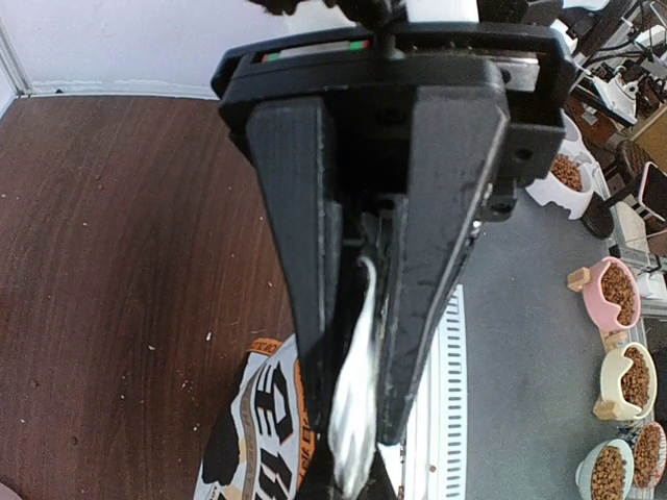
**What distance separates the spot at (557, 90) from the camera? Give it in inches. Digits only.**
2.9

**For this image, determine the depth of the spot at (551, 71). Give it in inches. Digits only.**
2.8

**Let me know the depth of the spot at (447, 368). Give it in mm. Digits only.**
406

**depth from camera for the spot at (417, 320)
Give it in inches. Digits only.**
2.8

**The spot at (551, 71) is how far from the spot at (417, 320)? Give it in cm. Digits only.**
7.2

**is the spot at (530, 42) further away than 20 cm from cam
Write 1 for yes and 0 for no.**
0

